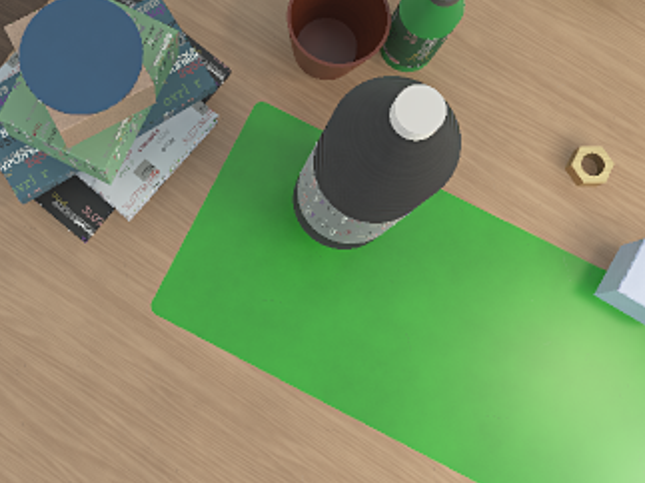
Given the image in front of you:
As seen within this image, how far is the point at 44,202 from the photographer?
2.860 ft

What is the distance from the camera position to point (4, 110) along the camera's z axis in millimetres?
772

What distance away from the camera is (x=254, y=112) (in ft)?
3.009

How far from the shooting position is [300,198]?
2.809 ft

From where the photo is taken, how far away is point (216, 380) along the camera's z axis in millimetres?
882

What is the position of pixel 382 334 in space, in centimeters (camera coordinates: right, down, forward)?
(4.8, 7.9, 90.6)

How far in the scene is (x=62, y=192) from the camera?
0.875 meters

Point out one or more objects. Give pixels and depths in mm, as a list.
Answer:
- bottle (376,160): 653 mm
- coaster (80,54): 727 mm

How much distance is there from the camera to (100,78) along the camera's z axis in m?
0.727

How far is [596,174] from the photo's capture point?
37.33 inches
